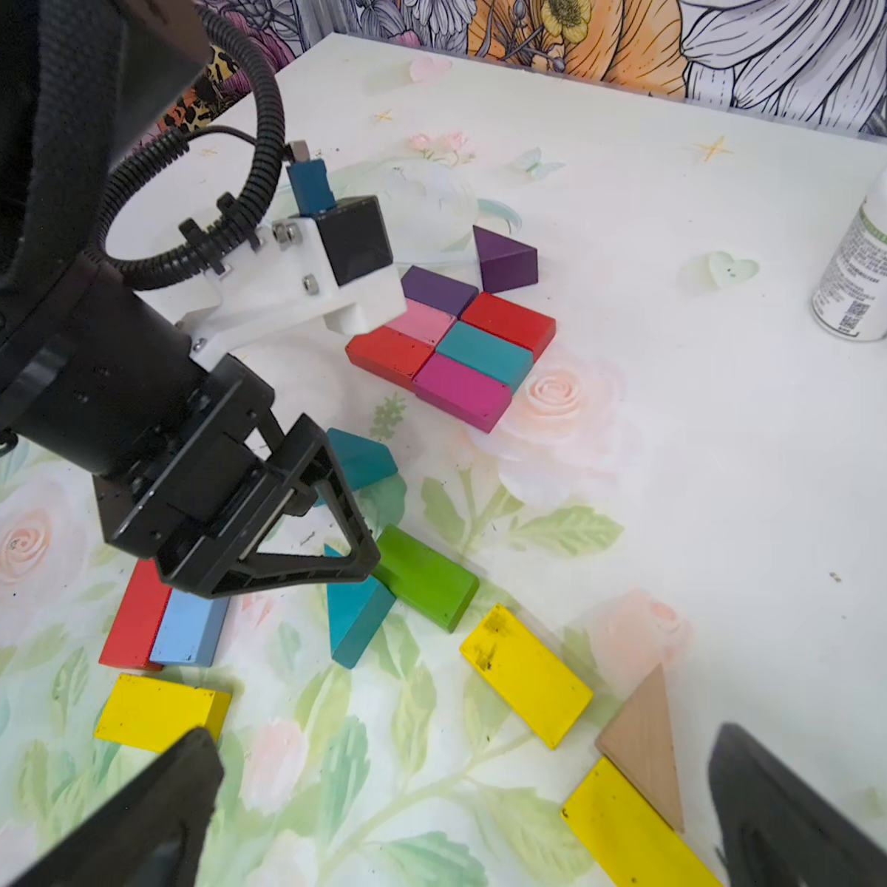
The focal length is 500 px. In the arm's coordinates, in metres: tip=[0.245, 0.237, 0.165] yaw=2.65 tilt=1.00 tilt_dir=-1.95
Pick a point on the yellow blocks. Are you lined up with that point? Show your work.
Yellow blocks: at (524, 674)
Spot straight below the gripper: (519, 762)
Error right in the image ≈ 0.005 m
Error up in the image ≈ 0.033 m
Image right, in the arm's axes = (cos(yaw), sin(yaw)) = (cos(2.65), sin(2.65)) = (-0.882, 0.472)
Image up, in the arm's axes = (-sin(yaw), cos(yaw)) = (-0.472, -0.882)
Move = error right * image right + error up * image up = 0.005 * (-0.882, 0.472) + 0.033 * (-0.472, -0.882) = (-0.020, -0.027) m
Goal = tip + move = (0.245, 0.237) + (-0.020, -0.027) = (0.225, 0.210) m
Length of the move = sqrt((-0.020)^2 + (-0.027)^2) = 0.034 m
Lined up (within 0.02 m)? 0.034 >= 0.02, so no
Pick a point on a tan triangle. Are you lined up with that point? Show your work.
Tan triangle: at (650, 737)
Spot straight below the gripper: (519, 762)
Error right in the image ≈ 0.054 m
Error up in the image ≈ 0.009 m
Image right, in the arm's axes = (cos(yaw), sin(yaw)) = (cos(2.65), sin(2.65)) = (-0.882, 0.472)
Image up, in the arm's axes = (-sin(yaw), cos(yaw)) = (-0.472, -0.882)
Move = error right * image right + error up * image up = 0.054 * (-0.882, 0.472) + 0.009 * (-0.472, -0.882) = (-0.052, 0.018) m
Goal = tip + move = (0.245, 0.237) + (-0.052, 0.018) = (0.193, 0.255) m
Length of the move = sqrt((-0.052)^2 + 0.018^2) = 0.055 m
Lined up (within 0.02 m)? 0.055 >= 0.02, so no
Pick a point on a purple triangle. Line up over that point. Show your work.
Purple triangle: at (502, 256)
Spot straight below the gripper: (519, 762)
Error right in the image ≈ 0.003 m
Error up in the image ≈ 0.290 m
Image right, in the arm's axes = (cos(yaw), sin(yaw)) = (cos(2.65), sin(2.65)) = (-0.882, 0.472)
Image up, in the arm's axes = (-sin(yaw), cos(yaw)) = (-0.472, -0.882)
Move = error right * image right + error up * image up = 0.003 * (-0.882, 0.472) + 0.290 * (-0.472, -0.882) = (-0.140, -0.254) m
Goal = tip + move = (0.245, 0.237) + (-0.140, -0.254) = (0.105, -0.017) m
Length of the move = sqrt((-0.140)^2 + (-0.254)^2) = 0.290 m
Already lined up (within 0.02 m)? 0.290 >= 0.02, so no
